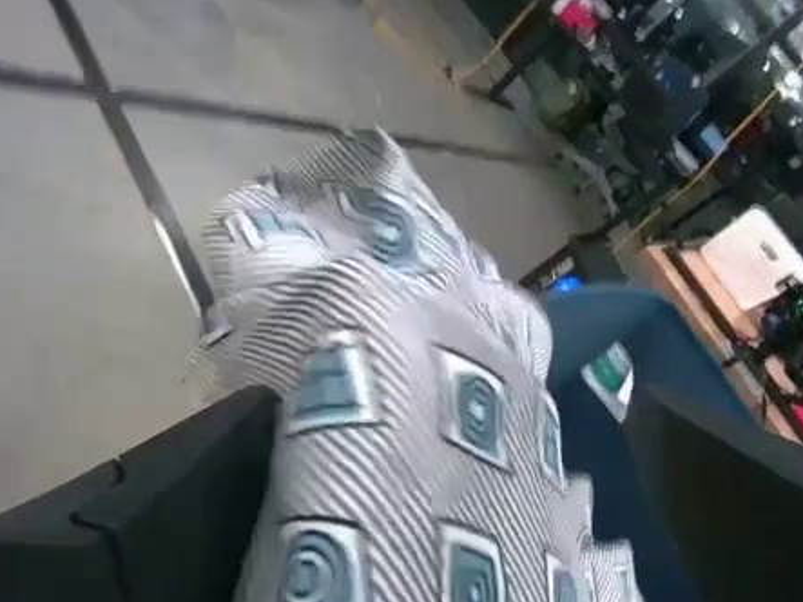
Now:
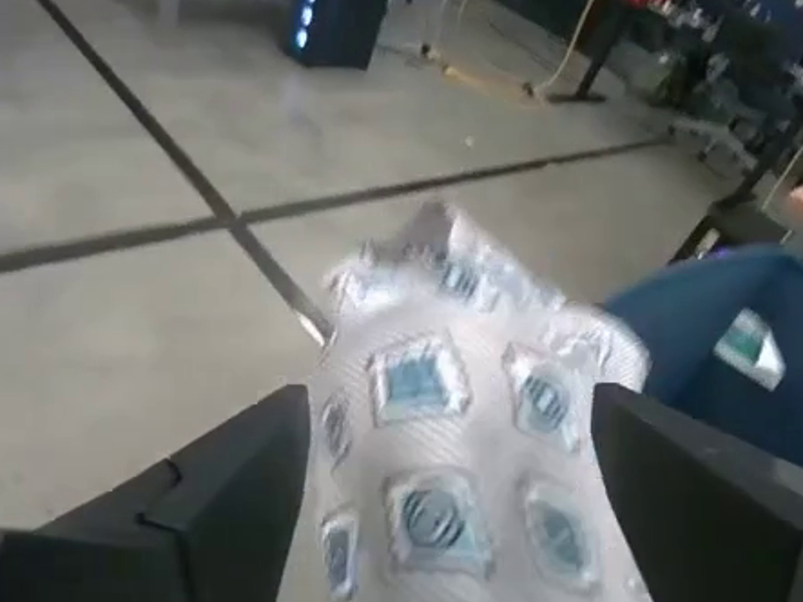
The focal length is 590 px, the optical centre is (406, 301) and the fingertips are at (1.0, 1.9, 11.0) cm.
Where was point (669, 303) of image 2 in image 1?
[568, 321]
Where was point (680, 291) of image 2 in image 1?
[577, 311]
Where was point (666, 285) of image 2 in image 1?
[567, 303]
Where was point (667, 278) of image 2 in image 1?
[570, 297]
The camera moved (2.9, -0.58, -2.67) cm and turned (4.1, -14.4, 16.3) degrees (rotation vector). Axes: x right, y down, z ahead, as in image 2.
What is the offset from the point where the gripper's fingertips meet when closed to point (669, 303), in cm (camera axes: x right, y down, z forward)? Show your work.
Same point in image 1: (568, 321)
Lens distortion: small
Without the rotation = (568, 321) rotated by (-4.1, 14.4, -16.3) degrees = (747, 293)
Disparity in x = 747 - 669 = 78 px
Pixels from centre = 747 - 406 = 341 px
Depth = (focal length × move right - pixels from centre × move ahead) / disparity = (590 × 2.9 - 341 × (-2.67)) / 78 = (1711 - (-910.47)) / 78 = 2621.47 / 78 = 33.6 cm
Right of the camera = (x - centre x) × depth / focal length = (669 - 406) × 33.6 / 590 = 15.0 cm
Down from the camera = (y - centre y) × depth / focal length = (303 - 301) × 33.6 / 590 = 0.1 cm
From the fingertips = (right, down, depth) - fingertips = (15.0, 0.1, 33.6) - (1.0, 1.9, 11.0) = (14.0, -1.8, 22.6) cm
If I closed now, would that point be between the fingertips? no
